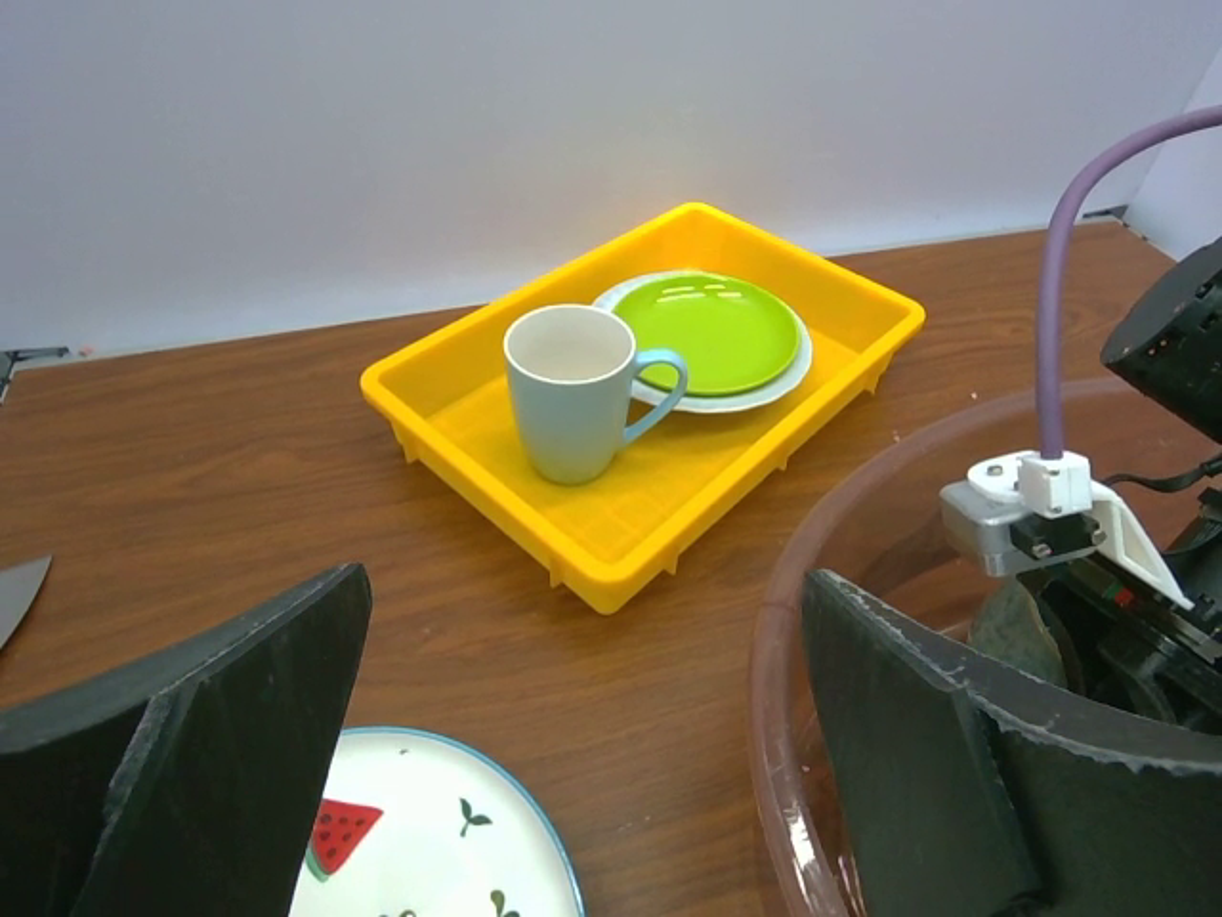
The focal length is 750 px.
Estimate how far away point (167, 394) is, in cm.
57.5
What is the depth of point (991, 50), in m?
0.685
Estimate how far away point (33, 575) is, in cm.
45.6
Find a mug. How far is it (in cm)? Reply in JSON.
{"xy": [575, 362], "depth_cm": 50.1}
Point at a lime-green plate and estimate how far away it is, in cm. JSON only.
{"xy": [736, 335], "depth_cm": 59.3}
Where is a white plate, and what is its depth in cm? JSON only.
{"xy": [461, 841], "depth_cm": 32.8}
